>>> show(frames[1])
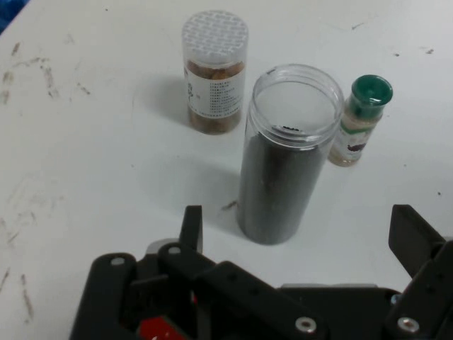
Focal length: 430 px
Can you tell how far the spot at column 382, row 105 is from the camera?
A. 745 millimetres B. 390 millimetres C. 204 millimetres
B
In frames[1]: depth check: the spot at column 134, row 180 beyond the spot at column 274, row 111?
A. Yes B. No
A
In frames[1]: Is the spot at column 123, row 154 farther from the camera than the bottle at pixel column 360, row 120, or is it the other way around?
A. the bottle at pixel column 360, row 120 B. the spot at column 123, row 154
B
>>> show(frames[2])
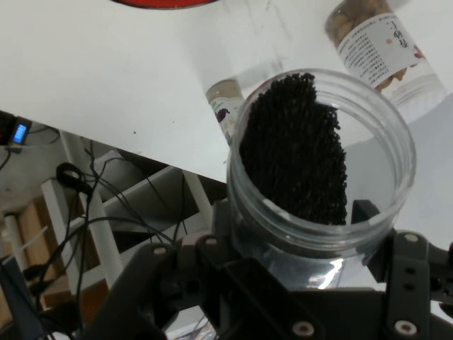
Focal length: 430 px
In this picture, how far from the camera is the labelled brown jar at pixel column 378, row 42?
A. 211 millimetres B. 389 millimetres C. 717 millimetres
B
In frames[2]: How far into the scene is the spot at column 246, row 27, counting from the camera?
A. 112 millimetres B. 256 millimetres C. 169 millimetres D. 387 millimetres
D
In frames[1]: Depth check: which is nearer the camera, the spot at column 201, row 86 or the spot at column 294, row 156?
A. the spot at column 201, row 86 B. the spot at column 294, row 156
B
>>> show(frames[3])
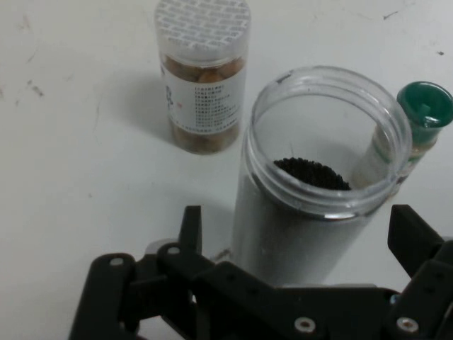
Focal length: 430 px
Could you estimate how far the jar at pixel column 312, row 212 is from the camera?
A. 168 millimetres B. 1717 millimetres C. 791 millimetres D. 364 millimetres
A
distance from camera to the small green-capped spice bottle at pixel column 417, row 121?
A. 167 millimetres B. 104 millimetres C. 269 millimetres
C
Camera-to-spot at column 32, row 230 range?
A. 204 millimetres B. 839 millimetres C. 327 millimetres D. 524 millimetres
C
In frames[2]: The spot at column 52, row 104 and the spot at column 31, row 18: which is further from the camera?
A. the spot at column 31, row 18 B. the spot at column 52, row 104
B
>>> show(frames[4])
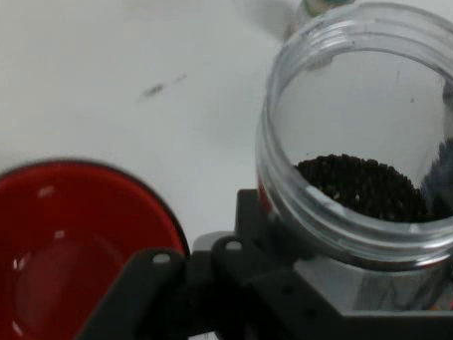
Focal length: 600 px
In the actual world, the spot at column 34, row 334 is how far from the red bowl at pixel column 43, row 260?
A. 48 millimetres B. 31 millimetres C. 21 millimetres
A
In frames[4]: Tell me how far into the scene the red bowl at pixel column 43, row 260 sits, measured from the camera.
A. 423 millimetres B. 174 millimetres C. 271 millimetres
A
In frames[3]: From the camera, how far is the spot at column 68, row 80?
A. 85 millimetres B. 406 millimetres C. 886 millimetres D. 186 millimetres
B
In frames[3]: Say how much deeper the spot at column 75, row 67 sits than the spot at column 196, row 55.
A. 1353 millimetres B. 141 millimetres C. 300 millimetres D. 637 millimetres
B
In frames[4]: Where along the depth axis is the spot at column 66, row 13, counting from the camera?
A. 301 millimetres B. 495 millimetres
B
